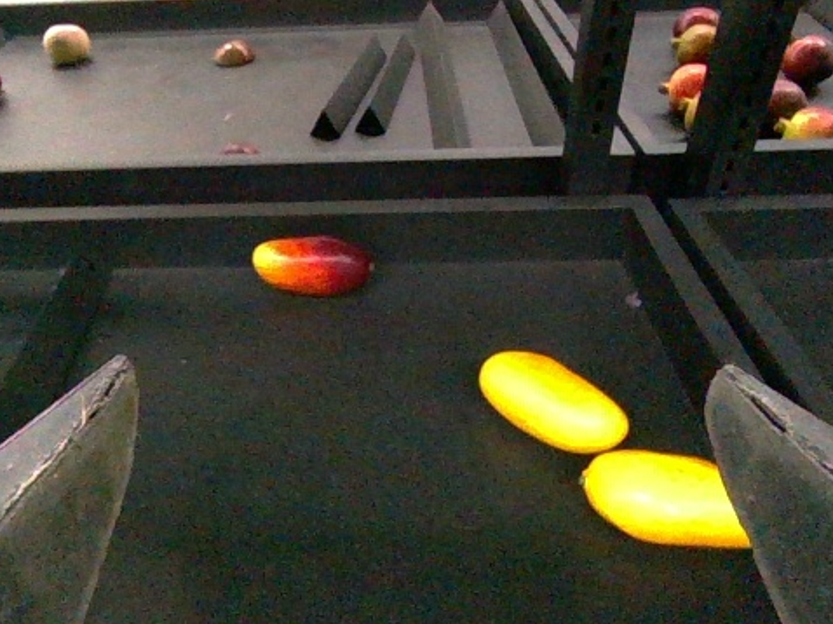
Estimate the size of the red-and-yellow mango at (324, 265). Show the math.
Physical size ~ 13.0 cm
Endpoints: (253, 265), (372, 265)
Apparent size = 372 - 253 = 119 px
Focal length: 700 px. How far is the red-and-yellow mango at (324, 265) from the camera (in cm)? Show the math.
Distance = focal length * physical size / apparent size = 700 * 13.0 / 119 = 76.5 cm
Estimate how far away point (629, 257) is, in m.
0.767
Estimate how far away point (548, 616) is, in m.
0.466
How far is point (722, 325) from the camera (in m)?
0.617
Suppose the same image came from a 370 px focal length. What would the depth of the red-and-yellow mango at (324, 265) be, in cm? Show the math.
Distance = focal length * physical size / apparent size = 370 * 13.0 / 119 = 40.4 cm
